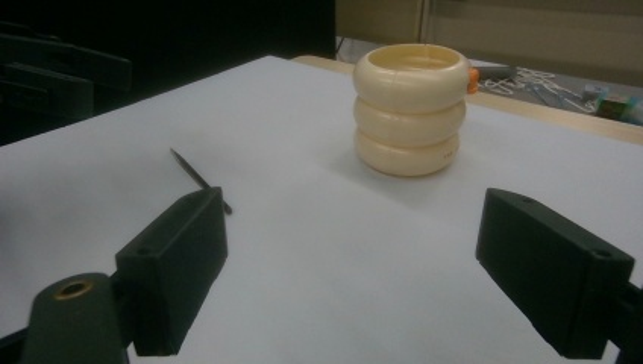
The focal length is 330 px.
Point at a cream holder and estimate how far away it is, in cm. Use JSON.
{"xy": [410, 76], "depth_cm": 25.4}
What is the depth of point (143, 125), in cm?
42.9
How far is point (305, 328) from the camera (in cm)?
19.9
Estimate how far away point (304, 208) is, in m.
0.284
